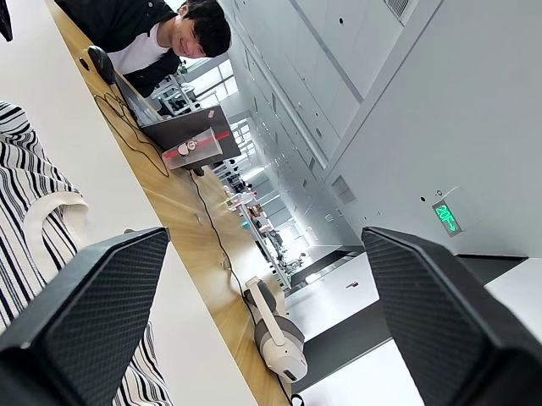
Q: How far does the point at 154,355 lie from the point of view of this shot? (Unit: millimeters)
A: Roughly 279 mm.
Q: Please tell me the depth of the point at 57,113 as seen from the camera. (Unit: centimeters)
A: It's roughly 37.2 cm from the lens.
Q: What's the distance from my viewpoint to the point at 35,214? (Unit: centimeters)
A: 23.1 cm, roughly.
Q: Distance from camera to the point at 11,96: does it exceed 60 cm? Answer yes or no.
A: no
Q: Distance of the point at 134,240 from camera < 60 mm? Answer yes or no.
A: no
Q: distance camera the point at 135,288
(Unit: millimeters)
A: Close to 79 mm.
